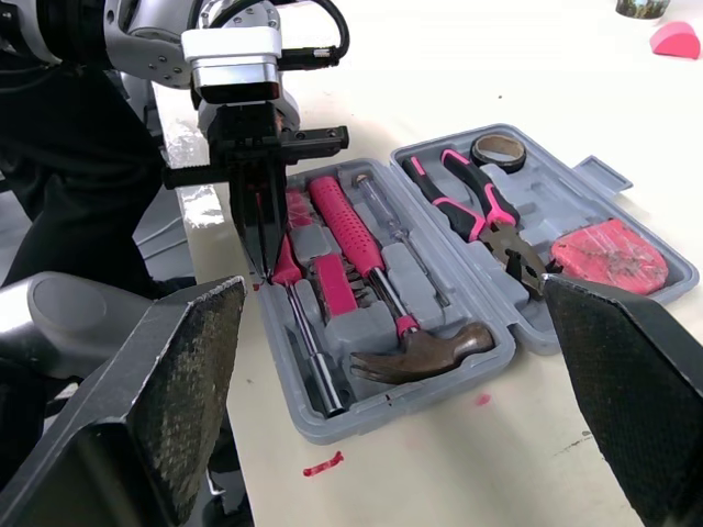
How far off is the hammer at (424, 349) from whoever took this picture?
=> approx. 0.224 m
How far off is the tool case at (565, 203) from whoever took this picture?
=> approx. 0.306 m
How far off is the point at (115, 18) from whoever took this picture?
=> approx. 0.250 m
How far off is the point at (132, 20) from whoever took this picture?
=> approx. 0.250 m
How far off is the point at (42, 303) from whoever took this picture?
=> approx. 0.329 m
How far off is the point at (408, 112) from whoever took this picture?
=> approx. 0.420 m
